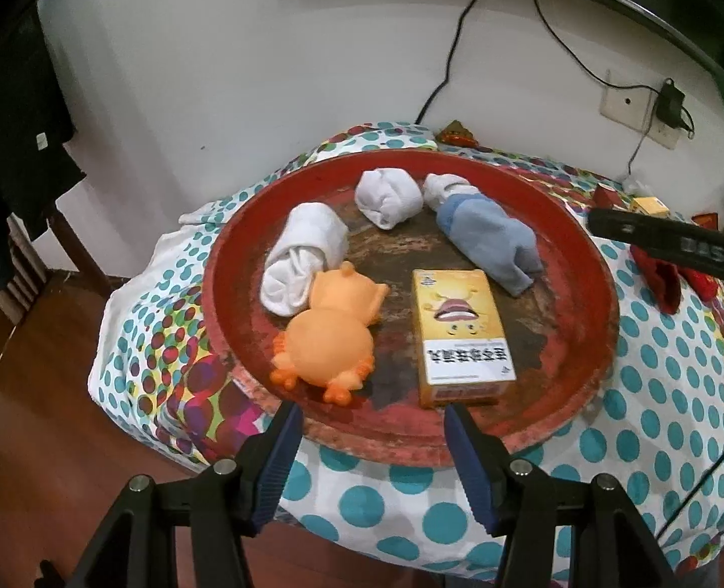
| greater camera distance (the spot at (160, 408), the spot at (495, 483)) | the spot at (160, 408) |
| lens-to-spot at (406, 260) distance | 257 millimetres |
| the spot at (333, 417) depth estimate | 168 millimetres |
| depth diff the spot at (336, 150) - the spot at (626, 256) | 125 millimetres |
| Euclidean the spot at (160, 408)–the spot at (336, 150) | 382 millimetres |
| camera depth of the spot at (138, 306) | 408 millimetres |
